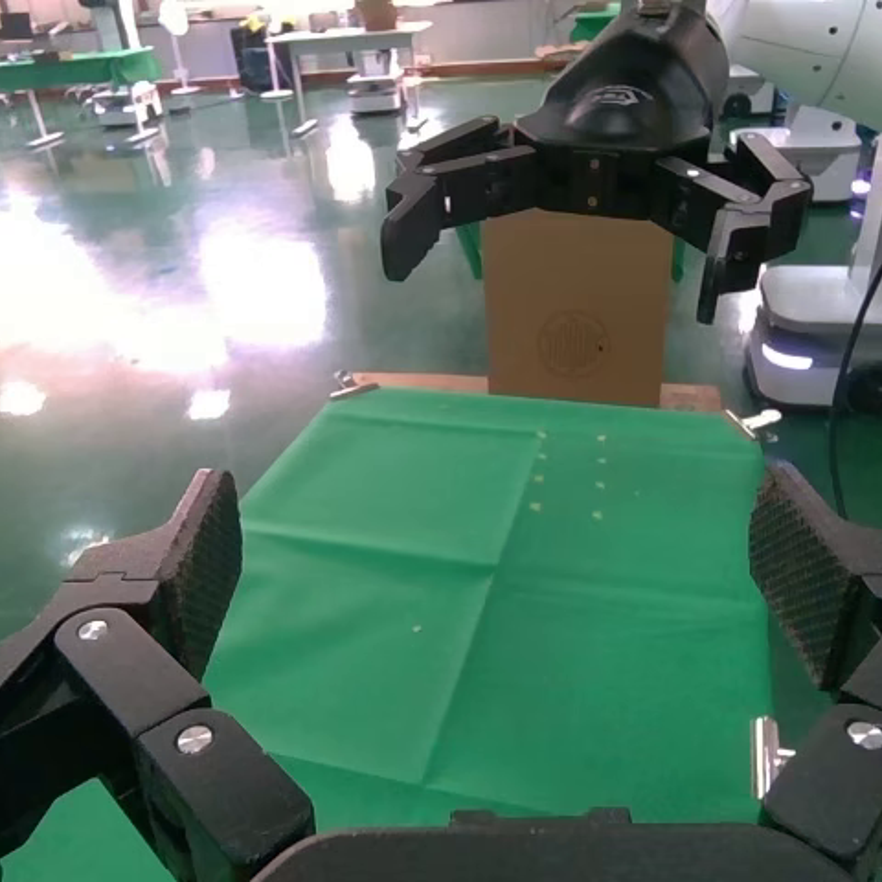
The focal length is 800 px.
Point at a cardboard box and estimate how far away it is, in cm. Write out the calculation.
Pixel: (579, 271)
Edge pixels: (485, 299), (668, 314)
Size in the image = sqrt((668 - 485)^2 + (314 - 299)^2) = 184 px
Actual size: about 38.4 cm
Distance from the camera = focal length * actual size / size in the image = 800 * 38.4 / 184 = 167.0 cm
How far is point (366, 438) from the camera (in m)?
0.996
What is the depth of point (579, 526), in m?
0.855
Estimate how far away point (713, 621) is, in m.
0.728
